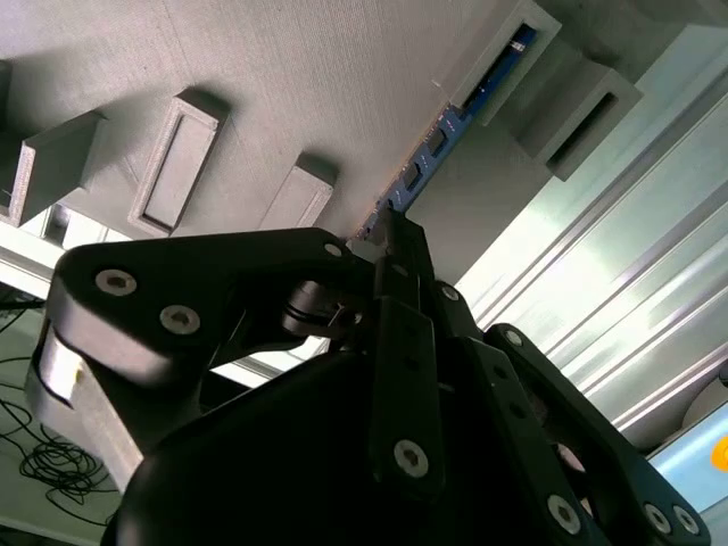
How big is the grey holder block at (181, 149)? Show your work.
Actual size ~ 5.9 cm
Opposite edges: (146, 230), (206, 94)
Apparent size = sqrt((206 - 146)**2 + (230 - 94)**2) = 149 px
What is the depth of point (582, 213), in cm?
19.4
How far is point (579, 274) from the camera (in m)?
0.21
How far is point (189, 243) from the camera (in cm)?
9.1
